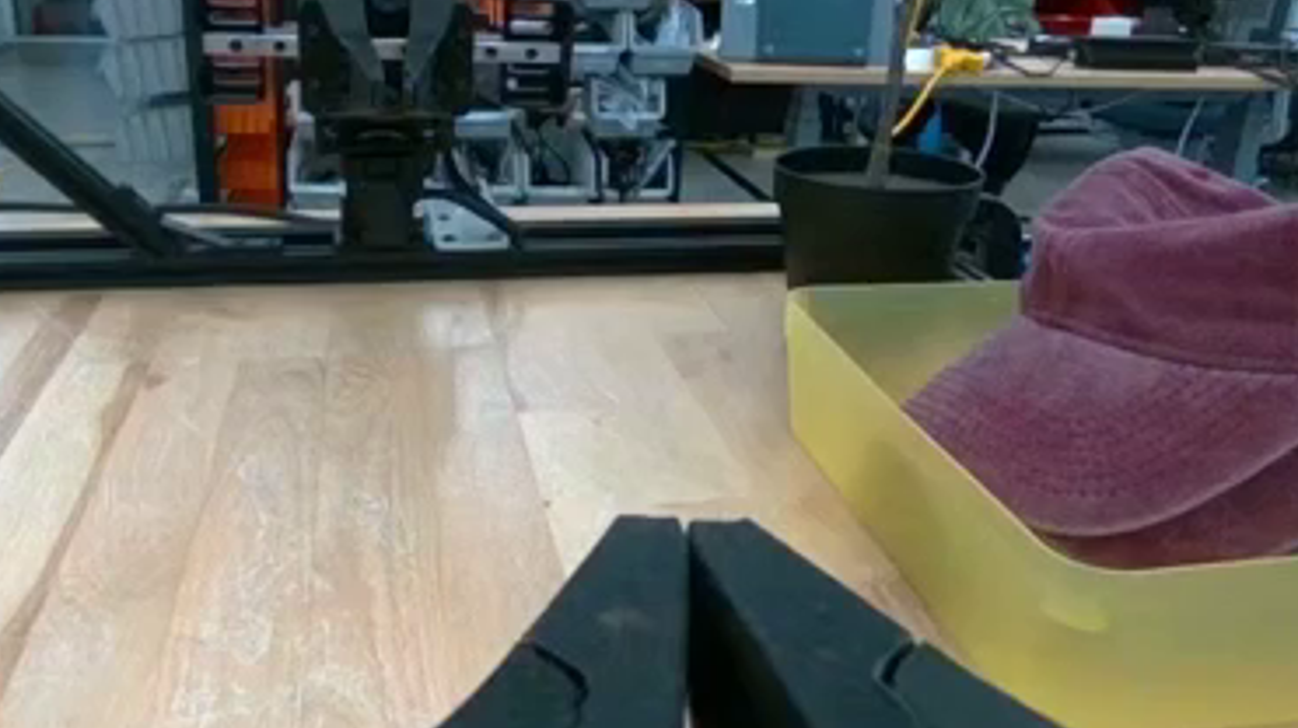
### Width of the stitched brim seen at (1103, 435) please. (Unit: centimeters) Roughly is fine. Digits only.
6

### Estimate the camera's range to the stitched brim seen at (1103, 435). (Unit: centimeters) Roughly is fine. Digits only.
38

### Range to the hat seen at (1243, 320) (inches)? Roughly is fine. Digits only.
15

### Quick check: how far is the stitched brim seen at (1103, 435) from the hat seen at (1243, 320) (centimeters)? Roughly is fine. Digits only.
6

